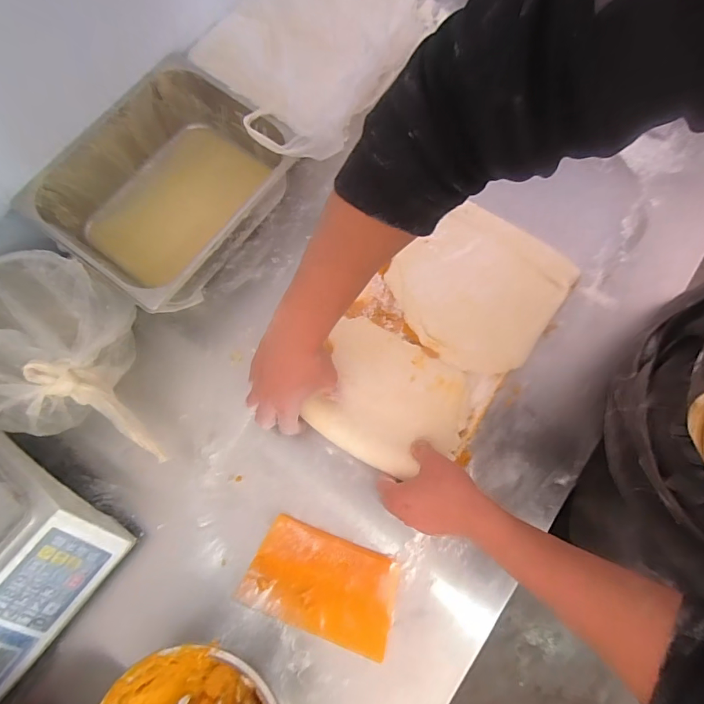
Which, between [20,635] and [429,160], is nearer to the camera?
[429,160]

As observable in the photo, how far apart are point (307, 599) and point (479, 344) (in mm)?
398

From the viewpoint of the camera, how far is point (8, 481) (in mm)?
476

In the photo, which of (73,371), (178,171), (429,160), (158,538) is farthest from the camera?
(178,171)

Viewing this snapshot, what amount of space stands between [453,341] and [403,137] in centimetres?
35.5

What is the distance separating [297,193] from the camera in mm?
700

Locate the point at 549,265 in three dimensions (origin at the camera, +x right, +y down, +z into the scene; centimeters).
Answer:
(28.9, -12.6, 63.0)

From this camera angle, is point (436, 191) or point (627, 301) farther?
point (627, 301)

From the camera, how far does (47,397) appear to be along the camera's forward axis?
48.4 cm

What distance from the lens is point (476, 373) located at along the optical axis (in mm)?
588

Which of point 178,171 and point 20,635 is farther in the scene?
point 178,171

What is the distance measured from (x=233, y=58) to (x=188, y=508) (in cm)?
64.9

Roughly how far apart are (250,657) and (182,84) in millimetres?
797

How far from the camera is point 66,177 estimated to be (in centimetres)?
61.3

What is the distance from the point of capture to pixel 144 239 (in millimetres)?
675

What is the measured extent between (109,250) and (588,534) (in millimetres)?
854

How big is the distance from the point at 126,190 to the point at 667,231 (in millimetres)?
857

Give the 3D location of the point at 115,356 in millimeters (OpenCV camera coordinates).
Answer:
(-316, 7, 575)

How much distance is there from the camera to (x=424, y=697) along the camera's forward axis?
52.0 cm

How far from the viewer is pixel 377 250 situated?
1.234 ft

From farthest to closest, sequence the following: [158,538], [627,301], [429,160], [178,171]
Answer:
[178,171] → [627,301] → [158,538] → [429,160]

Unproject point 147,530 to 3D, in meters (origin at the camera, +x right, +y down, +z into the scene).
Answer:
(-0.271, 0.237, 0.571)

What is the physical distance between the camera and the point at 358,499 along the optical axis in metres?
0.57
